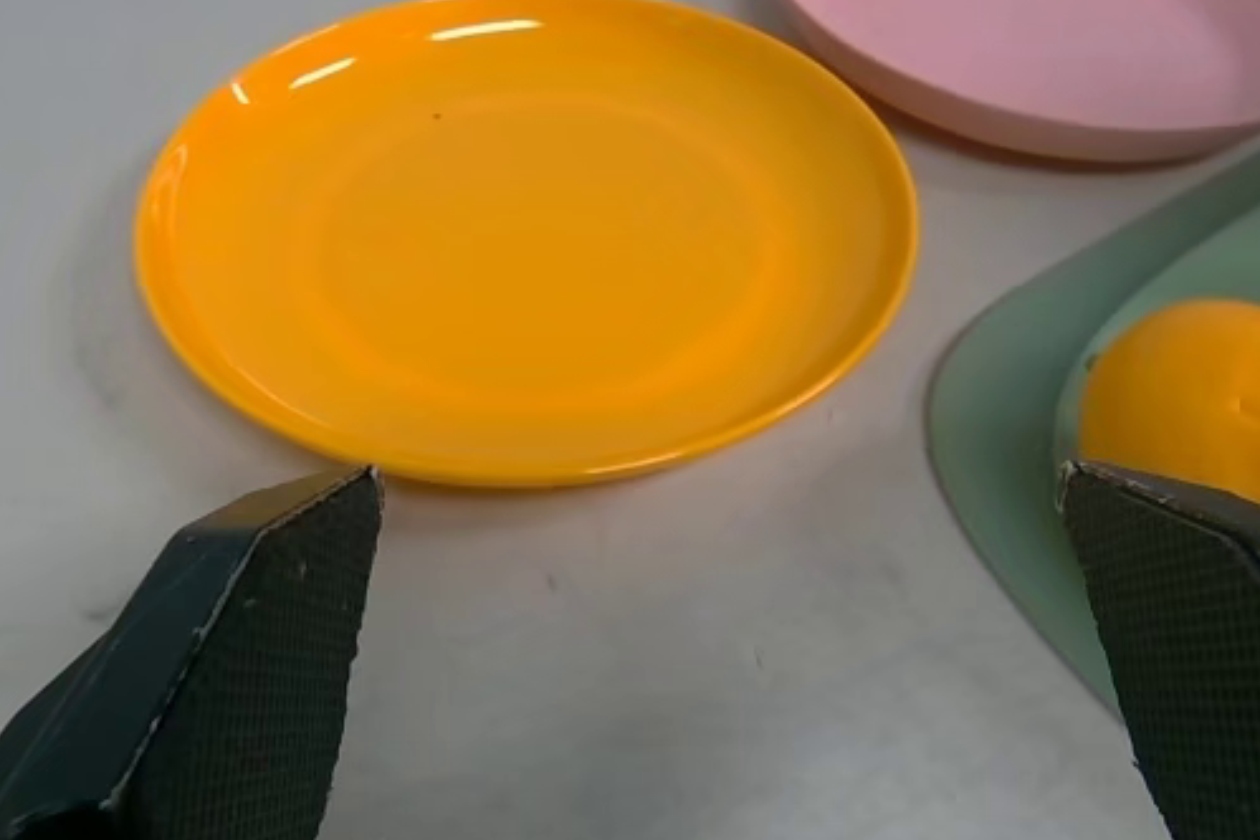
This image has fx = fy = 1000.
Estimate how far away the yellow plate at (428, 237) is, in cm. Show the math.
True size ≈ 19.1 cm
Opposite edges: (137, 237), (917, 237)
Size in pixels = 917 − 137 = 780 px
Distance from the camera = focal length × true size ÷ size in pixels = 1000 × 19.1 ÷ 780 = 24.5 cm
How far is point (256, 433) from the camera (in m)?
0.23
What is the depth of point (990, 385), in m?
0.23
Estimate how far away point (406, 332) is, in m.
0.24
